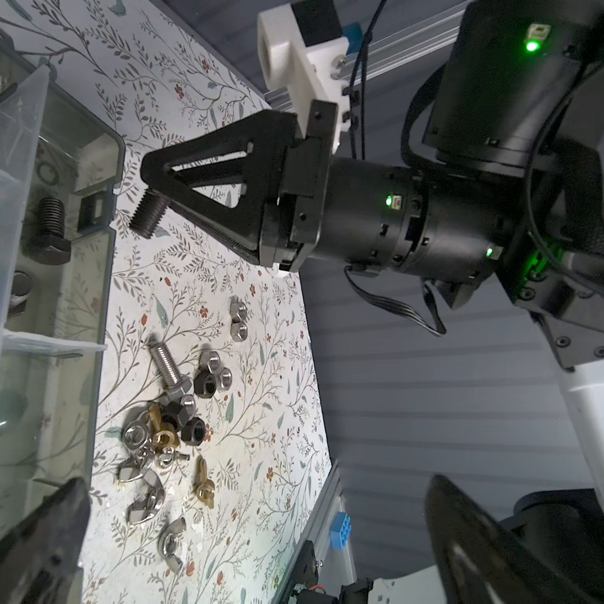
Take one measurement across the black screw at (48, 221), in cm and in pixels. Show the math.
Real size ≈ 4.3 cm
Edge pixels: (48, 197), (48, 264)
Size in the image = 264 − 197 = 67 px
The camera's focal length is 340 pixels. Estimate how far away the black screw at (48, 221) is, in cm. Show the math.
Depth = focal length × real size / size in the image = 340 × 4.3 / 67 = 21.8 cm
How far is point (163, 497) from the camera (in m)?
0.310
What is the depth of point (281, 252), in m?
0.179
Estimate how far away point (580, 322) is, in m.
0.163
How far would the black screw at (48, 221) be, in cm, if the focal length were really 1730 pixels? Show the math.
Depth = focal length × real size / size in the image = 1730 × 4.3 / 67 = 111.0 cm
